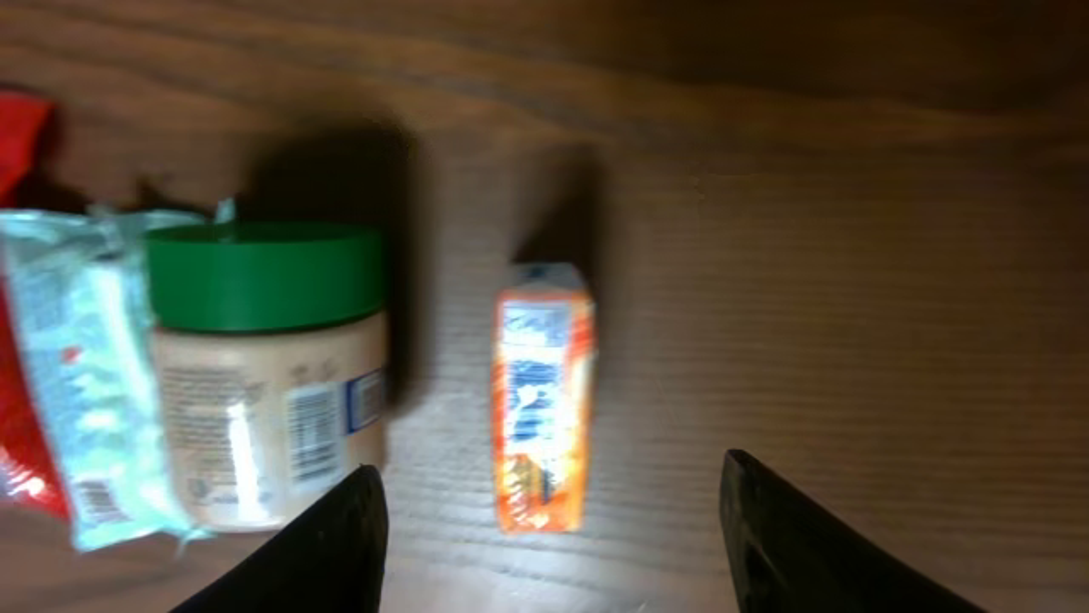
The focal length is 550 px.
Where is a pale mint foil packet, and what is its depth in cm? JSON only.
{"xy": [74, 254], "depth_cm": 18.5}
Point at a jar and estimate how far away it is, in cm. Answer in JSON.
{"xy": [266, 288], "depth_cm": 14.2}
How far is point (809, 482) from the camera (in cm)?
21.2
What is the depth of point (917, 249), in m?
0.191
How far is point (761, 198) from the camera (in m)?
0.190
